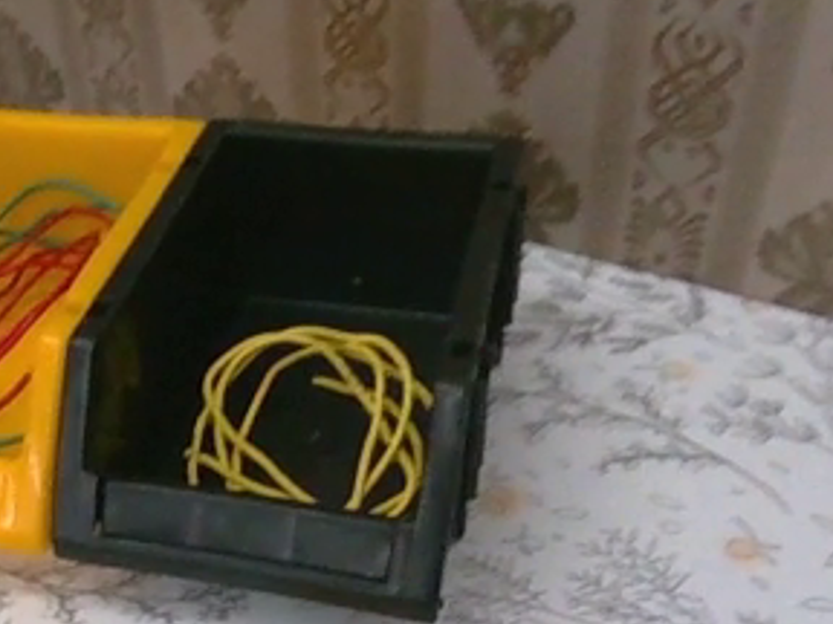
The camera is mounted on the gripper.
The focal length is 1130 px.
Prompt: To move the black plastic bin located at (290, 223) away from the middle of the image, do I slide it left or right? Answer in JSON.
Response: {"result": "left"}

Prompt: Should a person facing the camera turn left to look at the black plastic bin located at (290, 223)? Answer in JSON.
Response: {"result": "no"}

